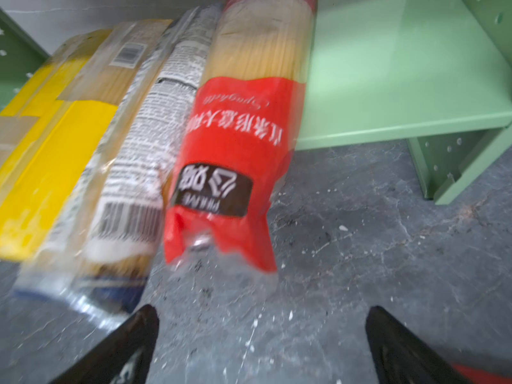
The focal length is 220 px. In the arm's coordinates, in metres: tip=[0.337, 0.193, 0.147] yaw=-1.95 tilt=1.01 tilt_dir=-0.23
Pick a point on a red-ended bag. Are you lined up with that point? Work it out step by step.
Red-ended bag: pixel (235, 132)
Where the gripper would land if lowered straight down: (295, 320)
Offset right in the image: about -0.006 m
Offset up in the image: about 0.077 m
Image right, in the arm's axes = (cos(yaw), sin(yaw)) = (cos(-1.95), sin(-1.95)) = (-0.370, -0.929)
Image up, in the arm's axes = (-sin(yaw), cos(yaw)) = (0.929, -0.370)
Move = offset right * image right + offset up * image up = -0.006 * (-0.370, -0.929) + 0.077 * (0.929, -0.370) = (0.074, -0.023) m
New position = tip + move = (0.337, 0.193) + (0.074, -0.023) = (0.411, 0.170) m
Distance to move = sqrt(0.074^2 + (-0.023)^2) = 0.077 m
Lined up (within 0.02 m)? 0.077 >= 0.02, so no
